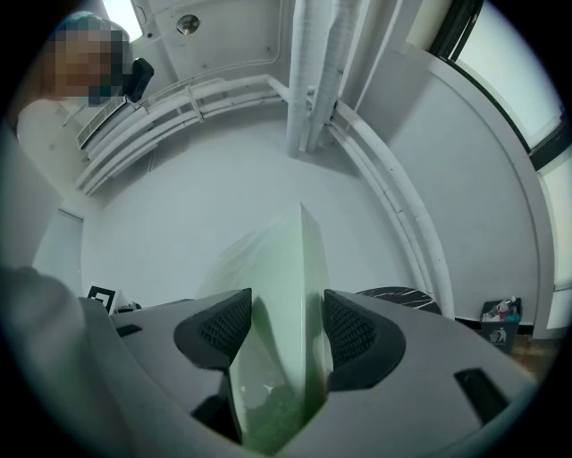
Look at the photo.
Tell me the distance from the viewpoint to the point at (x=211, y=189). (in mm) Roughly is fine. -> 1064 mm
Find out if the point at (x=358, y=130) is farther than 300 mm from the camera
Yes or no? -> yes
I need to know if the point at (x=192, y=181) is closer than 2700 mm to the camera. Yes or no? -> yes
